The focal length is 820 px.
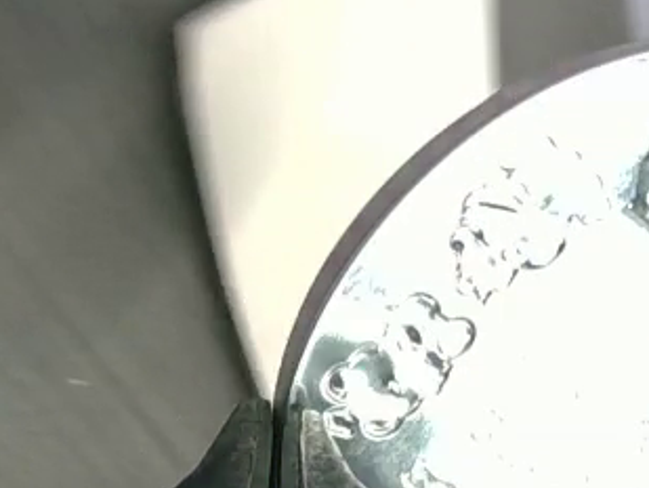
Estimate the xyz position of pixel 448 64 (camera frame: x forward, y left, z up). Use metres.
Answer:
(0.427, -0.061, 0.089)

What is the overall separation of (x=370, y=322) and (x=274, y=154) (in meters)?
0.202

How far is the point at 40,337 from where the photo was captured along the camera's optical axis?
0.284 m

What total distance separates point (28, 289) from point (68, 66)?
0.253ft

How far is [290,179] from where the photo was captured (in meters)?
0.349

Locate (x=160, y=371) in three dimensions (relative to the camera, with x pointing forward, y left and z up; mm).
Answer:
(328, 66, -51)

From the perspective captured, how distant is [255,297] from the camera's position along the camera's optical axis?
0.339 m

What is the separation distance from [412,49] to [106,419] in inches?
8.77

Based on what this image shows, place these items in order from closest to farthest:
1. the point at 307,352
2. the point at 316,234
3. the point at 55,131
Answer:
the point at 307,352 → the point at 55,131 → the point at 316,234

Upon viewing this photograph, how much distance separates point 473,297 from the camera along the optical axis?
151 millimetres

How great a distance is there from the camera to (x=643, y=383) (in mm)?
173

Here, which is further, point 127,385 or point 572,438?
point 127,385

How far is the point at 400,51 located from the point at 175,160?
132 mm

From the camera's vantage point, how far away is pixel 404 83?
0.402m

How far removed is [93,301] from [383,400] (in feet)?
0.586

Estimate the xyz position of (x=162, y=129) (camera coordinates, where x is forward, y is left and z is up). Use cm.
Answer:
(31.5, 6.1, 4.3)

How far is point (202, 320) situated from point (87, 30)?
12.3 centimetres

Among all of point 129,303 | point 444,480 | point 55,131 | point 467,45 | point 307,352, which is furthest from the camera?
point 467,45

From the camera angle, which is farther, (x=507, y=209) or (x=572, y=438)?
(x=572, y=438)

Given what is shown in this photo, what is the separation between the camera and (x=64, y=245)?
0.945 feet

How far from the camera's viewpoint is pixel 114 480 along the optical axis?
315mm

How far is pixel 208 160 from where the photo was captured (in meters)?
0.306

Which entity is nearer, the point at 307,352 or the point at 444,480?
the point at 307,352
